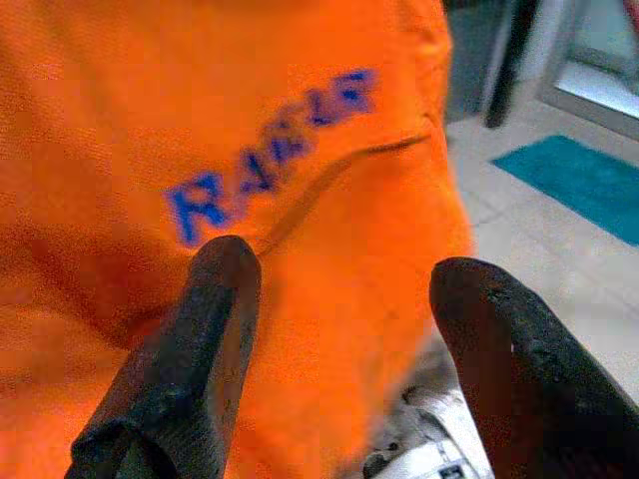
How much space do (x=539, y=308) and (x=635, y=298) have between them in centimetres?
110.1

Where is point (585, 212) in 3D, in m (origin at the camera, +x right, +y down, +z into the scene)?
(0.711, -0.070, 1.068)

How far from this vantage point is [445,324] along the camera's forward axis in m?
0.097

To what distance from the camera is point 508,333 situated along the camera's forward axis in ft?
0.227

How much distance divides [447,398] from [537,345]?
2.220 ft

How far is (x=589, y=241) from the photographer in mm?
1010

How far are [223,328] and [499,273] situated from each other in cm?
5.7

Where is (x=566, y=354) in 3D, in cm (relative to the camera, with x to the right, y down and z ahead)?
(3.8, 1.8, 6.2)

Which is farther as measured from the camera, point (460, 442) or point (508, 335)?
point (460, 442)

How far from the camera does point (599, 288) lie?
3.073ft

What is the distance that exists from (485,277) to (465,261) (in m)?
0.017

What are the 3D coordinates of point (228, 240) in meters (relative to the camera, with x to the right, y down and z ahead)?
(-0.024, 0.001, 0.106)

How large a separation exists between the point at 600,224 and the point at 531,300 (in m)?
1.191

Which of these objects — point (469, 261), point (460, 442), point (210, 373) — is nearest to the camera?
point (210, 373)

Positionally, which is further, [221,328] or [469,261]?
[469,261]

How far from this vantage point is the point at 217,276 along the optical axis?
0.261 ft

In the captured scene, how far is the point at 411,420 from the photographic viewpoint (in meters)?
0.710

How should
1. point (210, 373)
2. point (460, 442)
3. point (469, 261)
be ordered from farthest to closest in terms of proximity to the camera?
point (460, 442) > point (469, 261) > point (210, 373)

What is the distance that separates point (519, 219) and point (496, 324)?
1.111 meters

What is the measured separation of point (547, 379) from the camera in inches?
2.42

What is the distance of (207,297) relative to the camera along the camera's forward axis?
0.235 ft

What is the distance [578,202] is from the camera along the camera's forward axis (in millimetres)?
1090
